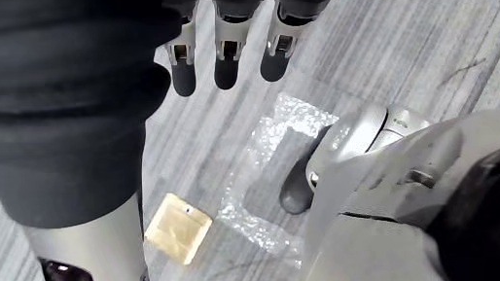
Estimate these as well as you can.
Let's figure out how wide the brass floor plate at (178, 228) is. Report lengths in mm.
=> 105 millimetres
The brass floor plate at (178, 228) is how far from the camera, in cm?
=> 58 centimetres
